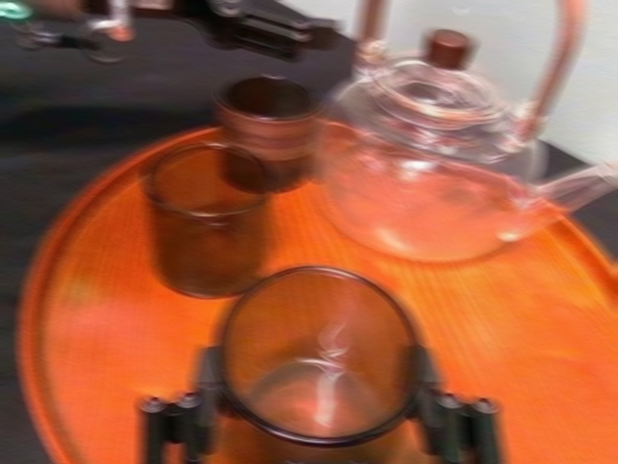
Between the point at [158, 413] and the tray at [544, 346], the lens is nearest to the point at [158, 413].
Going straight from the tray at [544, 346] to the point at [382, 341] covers 5 inches.
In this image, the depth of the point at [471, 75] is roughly 11 inches.
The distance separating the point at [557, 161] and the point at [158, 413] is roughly 16 inches.
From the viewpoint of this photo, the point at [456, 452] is 6 inches away.
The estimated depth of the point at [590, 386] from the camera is 10 inches.
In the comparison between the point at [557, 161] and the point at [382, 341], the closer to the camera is the point at [382, 341].
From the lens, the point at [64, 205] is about 12 inches away.
